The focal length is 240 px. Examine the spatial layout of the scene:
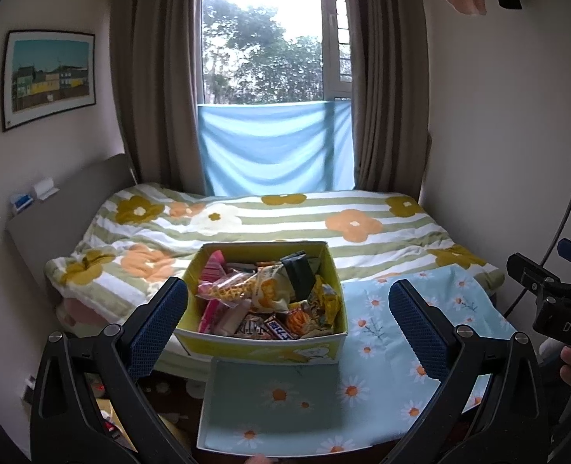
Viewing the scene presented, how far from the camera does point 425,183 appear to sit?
133.2 centimetres

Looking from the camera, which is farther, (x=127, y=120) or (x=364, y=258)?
(x=127, y=120)

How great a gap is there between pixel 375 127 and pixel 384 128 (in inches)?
2.75

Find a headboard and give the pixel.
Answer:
(56, 223)

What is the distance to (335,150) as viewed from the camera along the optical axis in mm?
1528

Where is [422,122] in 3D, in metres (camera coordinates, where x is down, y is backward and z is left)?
(-0.665, -1.181, -0.853)

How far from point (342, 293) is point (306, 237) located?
0.689m

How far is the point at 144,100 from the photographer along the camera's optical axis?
1.244m

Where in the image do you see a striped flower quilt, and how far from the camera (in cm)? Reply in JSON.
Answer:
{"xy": [289, 223], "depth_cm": 118.8}

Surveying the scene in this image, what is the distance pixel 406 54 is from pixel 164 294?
1.595 metres

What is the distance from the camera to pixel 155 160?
55.82 inches

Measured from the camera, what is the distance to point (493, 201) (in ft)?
2.425

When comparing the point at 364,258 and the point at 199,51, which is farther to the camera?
the point at 199,51

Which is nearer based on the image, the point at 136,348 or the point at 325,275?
the point at 136,348

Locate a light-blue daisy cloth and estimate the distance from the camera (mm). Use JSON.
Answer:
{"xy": [371, 347], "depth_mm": 418}

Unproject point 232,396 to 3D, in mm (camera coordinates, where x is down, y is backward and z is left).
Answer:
(293, -341, 93)

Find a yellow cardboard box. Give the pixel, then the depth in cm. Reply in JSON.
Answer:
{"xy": [258, 347], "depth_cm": 34.8}

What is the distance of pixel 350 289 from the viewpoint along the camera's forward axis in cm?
57.5

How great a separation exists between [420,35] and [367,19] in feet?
1.135

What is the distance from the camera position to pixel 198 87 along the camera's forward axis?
1353mm

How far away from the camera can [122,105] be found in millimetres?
1239
